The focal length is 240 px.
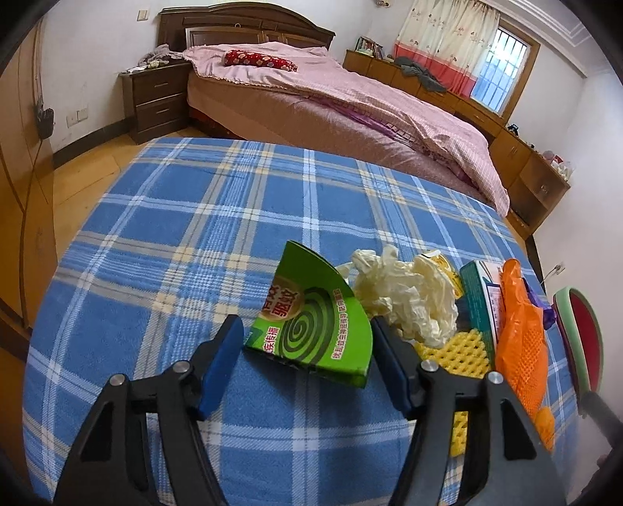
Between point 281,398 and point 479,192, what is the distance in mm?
835

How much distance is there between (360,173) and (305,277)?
0.188 m

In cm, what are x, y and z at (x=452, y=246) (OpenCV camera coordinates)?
(15.2, -1.1, 22.0)

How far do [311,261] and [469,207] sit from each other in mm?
316

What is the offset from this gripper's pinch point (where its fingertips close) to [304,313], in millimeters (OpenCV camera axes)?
(-2, -7, -13)

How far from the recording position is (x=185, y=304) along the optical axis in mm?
123

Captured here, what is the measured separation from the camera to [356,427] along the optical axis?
0.100m

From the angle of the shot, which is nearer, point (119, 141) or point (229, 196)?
point (229, 196)

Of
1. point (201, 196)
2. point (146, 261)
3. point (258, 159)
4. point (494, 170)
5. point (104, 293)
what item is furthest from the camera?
point (494, 170)

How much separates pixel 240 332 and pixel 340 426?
0.071m

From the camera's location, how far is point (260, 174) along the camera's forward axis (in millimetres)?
219

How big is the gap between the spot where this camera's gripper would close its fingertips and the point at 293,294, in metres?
0.019

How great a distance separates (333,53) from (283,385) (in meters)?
3.530

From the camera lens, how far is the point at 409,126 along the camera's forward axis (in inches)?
27.83

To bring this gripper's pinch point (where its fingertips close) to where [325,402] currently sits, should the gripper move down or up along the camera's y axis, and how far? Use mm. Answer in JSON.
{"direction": "down", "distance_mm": 40}

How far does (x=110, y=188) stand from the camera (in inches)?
6.44

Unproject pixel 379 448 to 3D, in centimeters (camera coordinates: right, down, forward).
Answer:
(3.8, 10.2, 9.3)

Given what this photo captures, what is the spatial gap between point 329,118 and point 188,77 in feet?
3.644

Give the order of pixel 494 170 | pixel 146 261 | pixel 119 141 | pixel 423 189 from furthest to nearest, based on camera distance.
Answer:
pixel 119 141 → pixel 494 170 → pixel 423 189 → pixel 146 261

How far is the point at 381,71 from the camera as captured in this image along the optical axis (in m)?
2.360

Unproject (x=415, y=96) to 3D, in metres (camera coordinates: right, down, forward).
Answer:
(1.349, -2.025, 2.296)

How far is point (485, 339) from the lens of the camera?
0.127 meters

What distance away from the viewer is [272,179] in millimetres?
218

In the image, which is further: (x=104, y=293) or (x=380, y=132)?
(x=380, y=132)

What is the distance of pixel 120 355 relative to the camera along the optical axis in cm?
9.2

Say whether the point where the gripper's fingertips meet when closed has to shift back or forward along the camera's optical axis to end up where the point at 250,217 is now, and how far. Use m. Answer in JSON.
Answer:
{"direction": "forward", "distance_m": 0.048}
